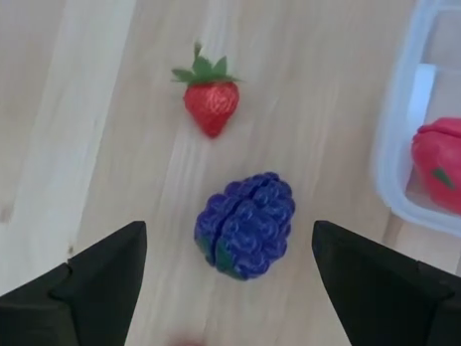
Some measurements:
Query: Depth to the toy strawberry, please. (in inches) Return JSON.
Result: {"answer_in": 7.0}
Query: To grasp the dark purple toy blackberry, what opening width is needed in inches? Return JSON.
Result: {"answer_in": 2.2}
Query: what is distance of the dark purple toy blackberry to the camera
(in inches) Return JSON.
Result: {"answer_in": 6.3}
